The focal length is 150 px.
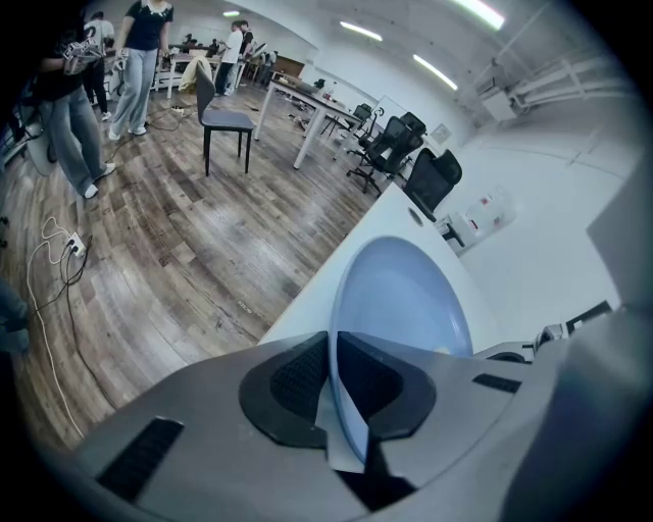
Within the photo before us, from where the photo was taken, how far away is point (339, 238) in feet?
4.50

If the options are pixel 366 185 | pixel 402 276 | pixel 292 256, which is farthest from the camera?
pixel 366 185

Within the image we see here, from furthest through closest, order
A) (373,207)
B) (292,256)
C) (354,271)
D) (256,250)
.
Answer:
(292,256) → (256,250) → (373,207) → (354,271)

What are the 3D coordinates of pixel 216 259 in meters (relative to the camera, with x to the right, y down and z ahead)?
(-0.645, 0.004, 0.763)

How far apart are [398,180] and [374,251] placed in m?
3.82

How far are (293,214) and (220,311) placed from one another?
884 millimetres

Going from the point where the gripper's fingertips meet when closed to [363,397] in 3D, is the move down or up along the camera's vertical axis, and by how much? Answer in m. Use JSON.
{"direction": "down", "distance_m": 0.030}

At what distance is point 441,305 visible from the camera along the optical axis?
7.70 inches

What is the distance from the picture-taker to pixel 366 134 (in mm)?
2579

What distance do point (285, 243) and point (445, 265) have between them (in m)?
0.94

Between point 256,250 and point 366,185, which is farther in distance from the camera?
point 366,185

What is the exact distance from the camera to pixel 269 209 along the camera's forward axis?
44.44 inches

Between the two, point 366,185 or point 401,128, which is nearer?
point 401,128

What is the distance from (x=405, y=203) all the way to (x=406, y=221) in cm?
10.9

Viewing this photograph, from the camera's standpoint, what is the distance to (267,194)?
119.2 cm

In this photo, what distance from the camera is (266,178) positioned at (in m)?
1.28

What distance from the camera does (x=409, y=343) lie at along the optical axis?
0.15 metres

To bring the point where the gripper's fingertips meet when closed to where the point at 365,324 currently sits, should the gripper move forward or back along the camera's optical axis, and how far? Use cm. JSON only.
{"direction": "forward", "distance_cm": 2.6}

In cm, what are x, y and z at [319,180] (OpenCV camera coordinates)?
(-12.1, -92.6, 171.1)

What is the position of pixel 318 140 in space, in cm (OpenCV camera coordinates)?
(-21.1, -224.0, 248.0)

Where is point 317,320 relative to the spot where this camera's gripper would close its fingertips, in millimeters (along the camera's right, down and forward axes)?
(-18, 0, 16)

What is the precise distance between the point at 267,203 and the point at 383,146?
170.1 centimetres

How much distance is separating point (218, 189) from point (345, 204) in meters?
1.27

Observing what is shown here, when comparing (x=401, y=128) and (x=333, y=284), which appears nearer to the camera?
(x=333, y=284)

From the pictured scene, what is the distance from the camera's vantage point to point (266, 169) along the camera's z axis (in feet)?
4.41

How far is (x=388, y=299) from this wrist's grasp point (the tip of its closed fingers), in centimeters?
7.2

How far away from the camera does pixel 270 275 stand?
89.2cm
